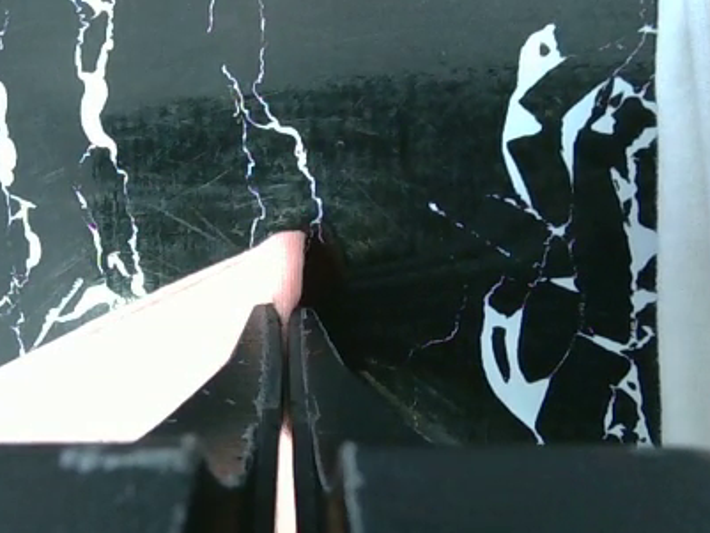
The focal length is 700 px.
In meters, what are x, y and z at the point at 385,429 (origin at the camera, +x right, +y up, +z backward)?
(0.003, -0.020, -0.085)

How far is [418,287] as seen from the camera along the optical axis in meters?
0.147

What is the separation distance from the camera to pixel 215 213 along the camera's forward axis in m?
0.160

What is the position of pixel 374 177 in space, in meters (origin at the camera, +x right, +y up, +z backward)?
(0.004, 0.019, -0.146)

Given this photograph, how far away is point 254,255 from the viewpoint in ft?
0.517

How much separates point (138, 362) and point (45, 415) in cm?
3.8

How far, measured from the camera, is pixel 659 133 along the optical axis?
126mm

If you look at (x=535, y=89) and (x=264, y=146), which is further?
(x=264, y=146)

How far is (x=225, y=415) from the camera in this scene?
8.7cm

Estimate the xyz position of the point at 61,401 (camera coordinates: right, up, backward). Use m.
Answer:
(-0.080, -0.037, -0.184)

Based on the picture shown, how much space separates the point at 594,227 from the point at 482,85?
0.034 meters

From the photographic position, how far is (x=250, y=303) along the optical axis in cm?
15.6

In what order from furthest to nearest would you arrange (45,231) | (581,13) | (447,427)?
(45,231), (447,427), (581,13)

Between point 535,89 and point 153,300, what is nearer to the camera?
point 535,89

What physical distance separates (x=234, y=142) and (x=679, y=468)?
0.133 m

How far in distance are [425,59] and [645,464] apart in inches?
4.53

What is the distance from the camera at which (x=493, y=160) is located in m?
0.138

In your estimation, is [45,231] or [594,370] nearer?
[594,370]

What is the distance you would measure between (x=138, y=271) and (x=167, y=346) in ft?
0.066

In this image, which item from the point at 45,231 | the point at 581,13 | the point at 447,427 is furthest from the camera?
the point at 45,231

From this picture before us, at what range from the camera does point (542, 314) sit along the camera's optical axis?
14.0 centimetres

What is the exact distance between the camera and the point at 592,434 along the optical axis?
0.463ft
